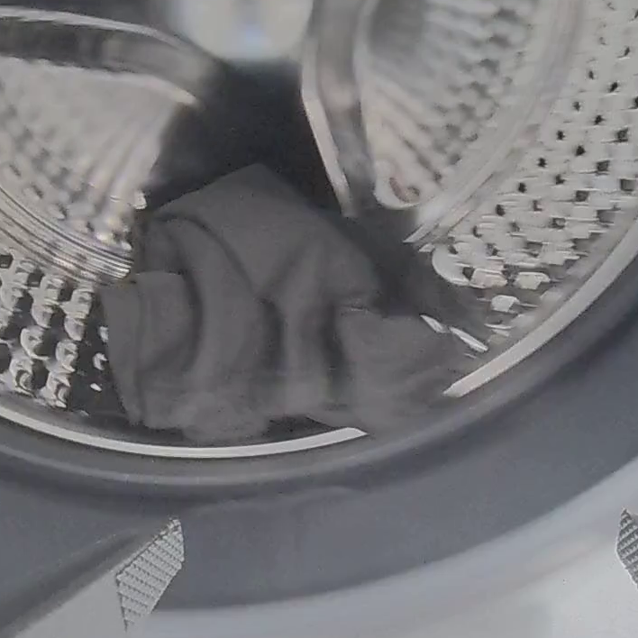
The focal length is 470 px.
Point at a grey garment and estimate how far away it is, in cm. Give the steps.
Pixel: (255, 315)
Endpoints: (166, 430), (359, 245)
Apparent span = sqrt((359 - 166)**2 + (430 - 245)**2) = 267 px
True span ~ 12.3 cm
Depth = focal length * true span / apparent span = 470 * 12.3 / 267 = 21.7 cm
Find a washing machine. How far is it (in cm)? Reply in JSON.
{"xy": [393, 287], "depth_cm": 22.9}
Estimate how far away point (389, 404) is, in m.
0.22
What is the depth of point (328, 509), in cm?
19.6
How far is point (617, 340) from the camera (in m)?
0.18
